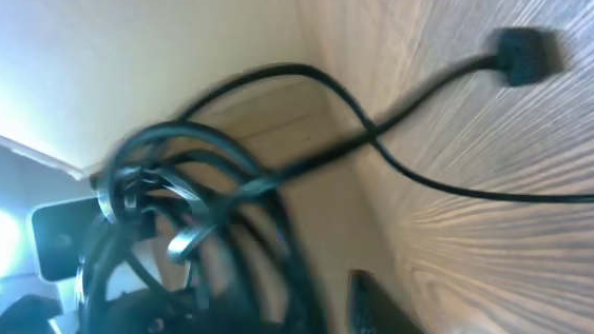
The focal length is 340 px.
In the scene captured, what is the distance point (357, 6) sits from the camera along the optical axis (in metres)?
0.381

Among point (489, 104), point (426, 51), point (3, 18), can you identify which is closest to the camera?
point (489, 104)

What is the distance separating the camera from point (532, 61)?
159 millimetres

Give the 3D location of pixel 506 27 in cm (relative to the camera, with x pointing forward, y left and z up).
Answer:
(16.9, -10.8, 7.1)

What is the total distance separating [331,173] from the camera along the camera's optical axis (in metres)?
0.952

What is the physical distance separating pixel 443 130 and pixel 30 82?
0.775 m

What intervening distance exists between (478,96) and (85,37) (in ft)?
2.227

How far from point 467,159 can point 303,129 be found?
75.2 cm

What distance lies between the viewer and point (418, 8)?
9.84 inches

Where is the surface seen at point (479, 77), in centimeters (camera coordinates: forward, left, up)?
(21.0, -11.5, 5.6)

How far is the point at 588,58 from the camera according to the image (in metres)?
0.133

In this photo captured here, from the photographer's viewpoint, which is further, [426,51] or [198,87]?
[198,87]

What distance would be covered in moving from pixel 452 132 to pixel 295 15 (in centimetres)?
59.3

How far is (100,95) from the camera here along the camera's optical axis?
2.574 ft

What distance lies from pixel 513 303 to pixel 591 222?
0.155m

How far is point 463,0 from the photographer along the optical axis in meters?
0.195

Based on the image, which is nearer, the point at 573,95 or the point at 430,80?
the point at 573,95

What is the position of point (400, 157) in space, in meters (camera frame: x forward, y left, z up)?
(0.445, -0.136, 0.013)

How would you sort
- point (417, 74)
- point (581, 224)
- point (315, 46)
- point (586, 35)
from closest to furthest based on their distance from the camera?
1. point (586, 35)
2. point (581, 224)
3. point (417, 74)
4. point (315, 46)

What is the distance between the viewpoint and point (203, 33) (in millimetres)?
716

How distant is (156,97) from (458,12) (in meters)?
0.799

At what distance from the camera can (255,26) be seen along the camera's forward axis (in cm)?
75.1

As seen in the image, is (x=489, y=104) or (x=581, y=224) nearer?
(x=581, y=224)
